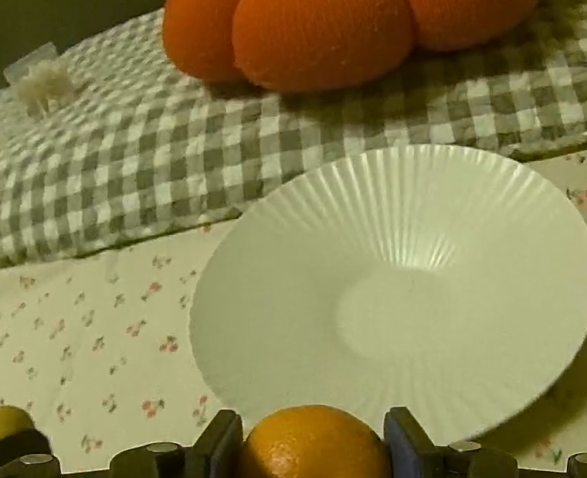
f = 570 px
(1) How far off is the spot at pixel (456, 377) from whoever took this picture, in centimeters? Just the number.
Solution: 24.8
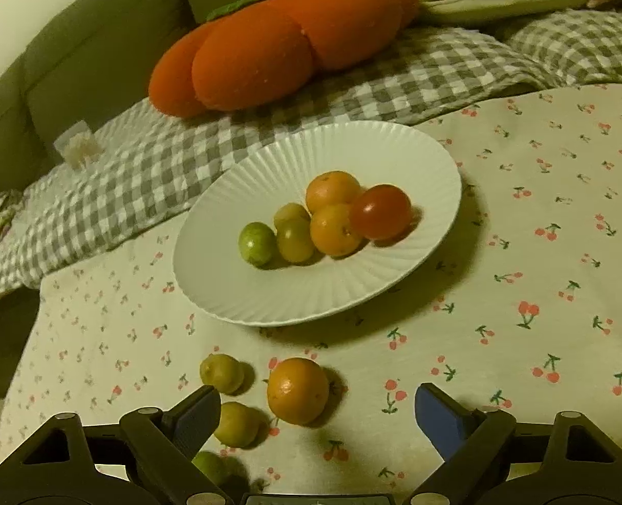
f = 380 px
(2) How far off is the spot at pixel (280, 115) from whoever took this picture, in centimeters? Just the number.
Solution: 37.9
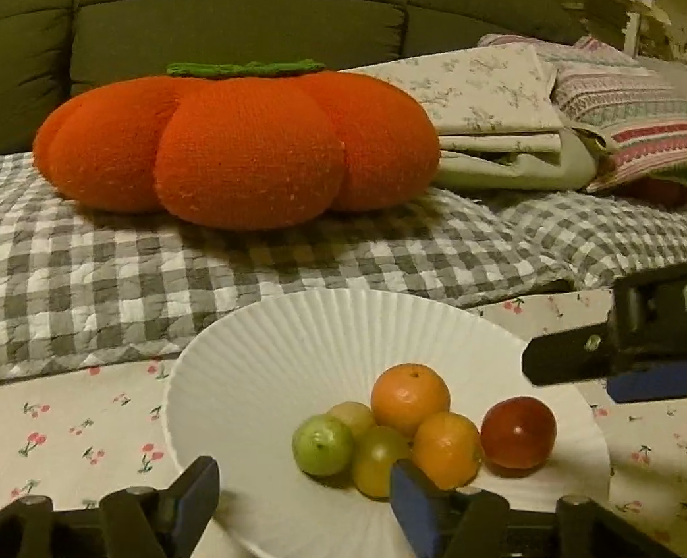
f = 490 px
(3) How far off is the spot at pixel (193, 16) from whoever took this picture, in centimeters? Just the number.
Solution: 70.1
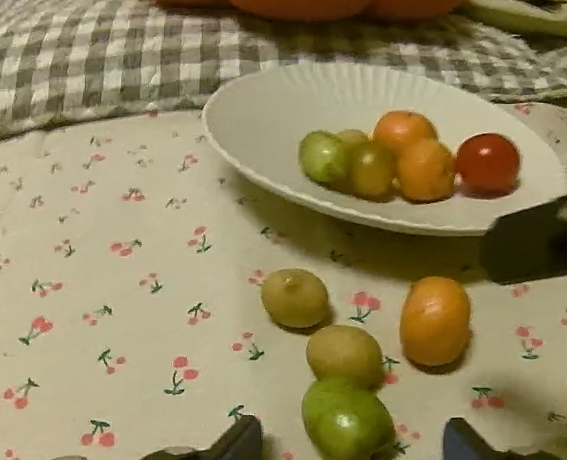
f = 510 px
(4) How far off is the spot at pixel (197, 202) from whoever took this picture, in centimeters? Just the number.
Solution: 27.6
